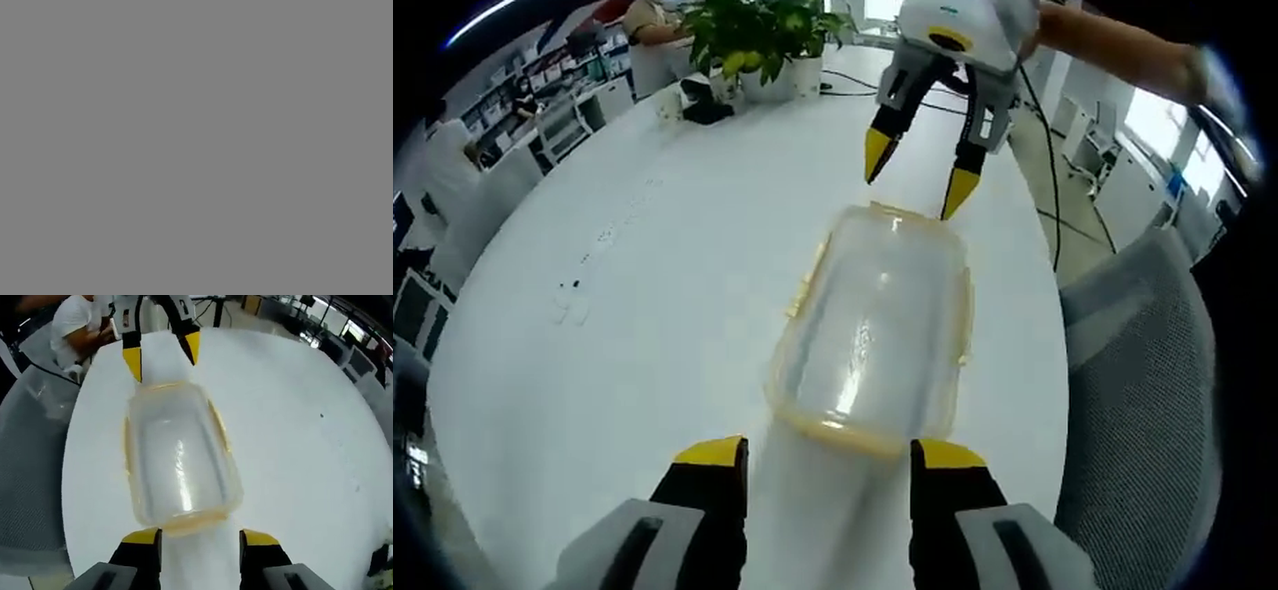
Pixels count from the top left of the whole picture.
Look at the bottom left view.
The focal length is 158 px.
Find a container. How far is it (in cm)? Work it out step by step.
Location: (181, 455)
Edge pixels: (126, 468), (230, 450)
Apparent size = sqrt((230 - 126)**2 + (468 - 450)**2) = 106 px
Actual size ~ 16.1 cm
Distance from the camera = focal length * actual size / apparent size = 158 * 16.1 / 106 = 24.0 cm
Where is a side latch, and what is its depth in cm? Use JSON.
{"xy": [218, 421], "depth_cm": 25.9}
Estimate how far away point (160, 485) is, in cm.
21.3
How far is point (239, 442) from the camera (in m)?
0.245
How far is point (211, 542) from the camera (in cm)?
18.7
